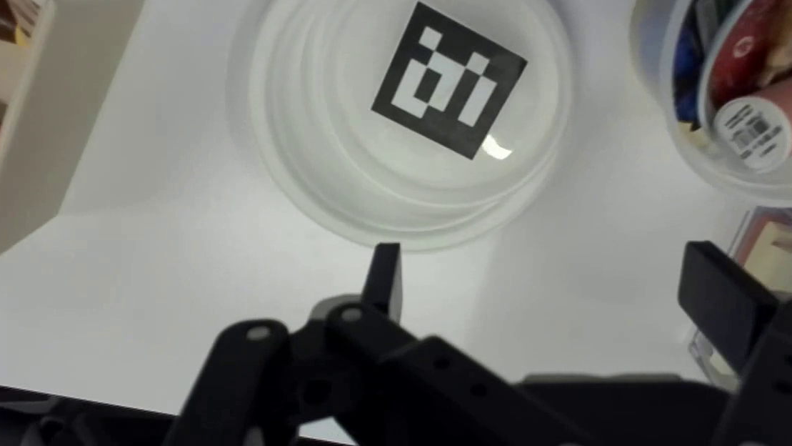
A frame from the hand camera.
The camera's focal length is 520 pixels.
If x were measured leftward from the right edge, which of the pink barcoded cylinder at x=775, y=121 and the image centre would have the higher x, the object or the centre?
the centre
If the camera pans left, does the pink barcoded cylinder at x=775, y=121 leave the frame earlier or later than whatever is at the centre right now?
earlier
